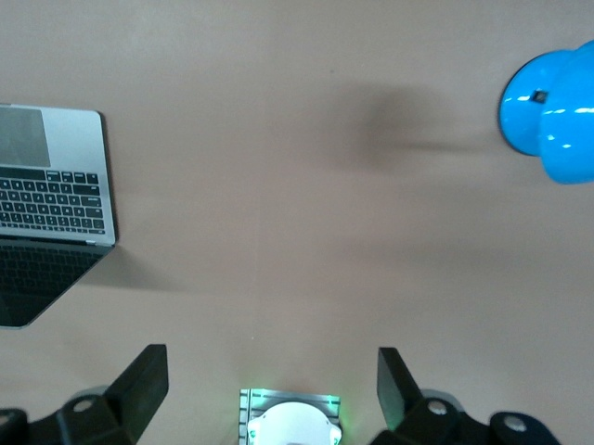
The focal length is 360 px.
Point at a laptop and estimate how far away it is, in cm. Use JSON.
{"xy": [58, 229], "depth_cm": 57.6}
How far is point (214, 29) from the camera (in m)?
0.477
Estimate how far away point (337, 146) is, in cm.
52.9
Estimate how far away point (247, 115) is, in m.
0.516
